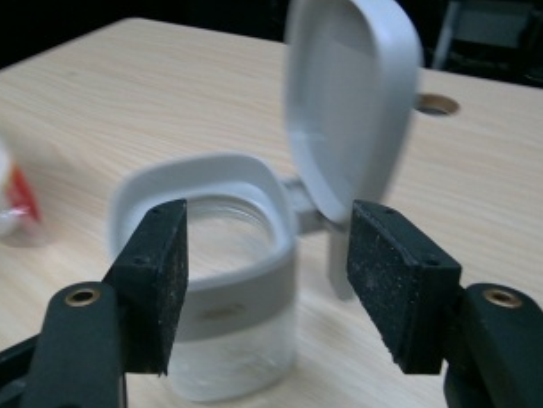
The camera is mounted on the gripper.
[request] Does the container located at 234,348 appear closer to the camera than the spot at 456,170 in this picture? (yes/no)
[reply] yes
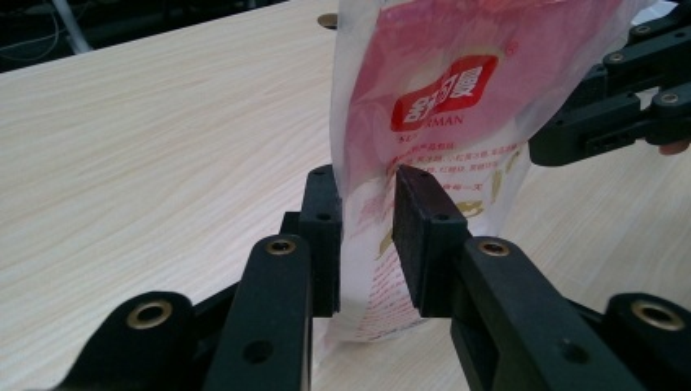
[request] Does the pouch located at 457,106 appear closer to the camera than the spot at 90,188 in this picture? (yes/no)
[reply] yes
